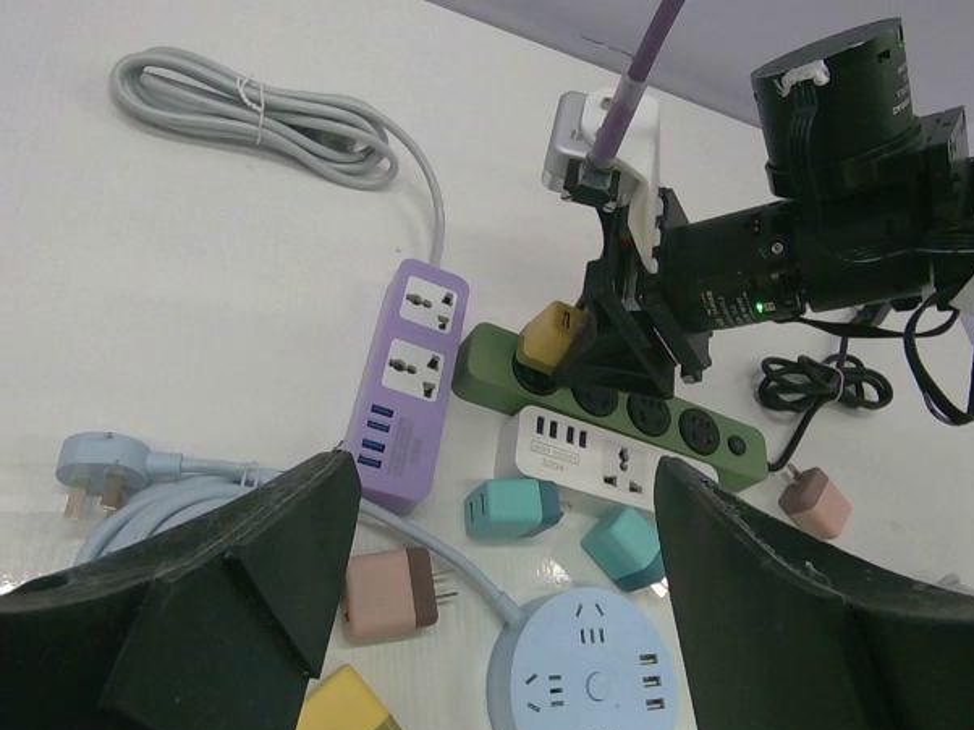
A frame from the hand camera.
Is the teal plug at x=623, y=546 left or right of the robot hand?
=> right
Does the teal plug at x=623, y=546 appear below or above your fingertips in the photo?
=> below
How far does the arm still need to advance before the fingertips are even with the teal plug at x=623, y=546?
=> 8.9 cm
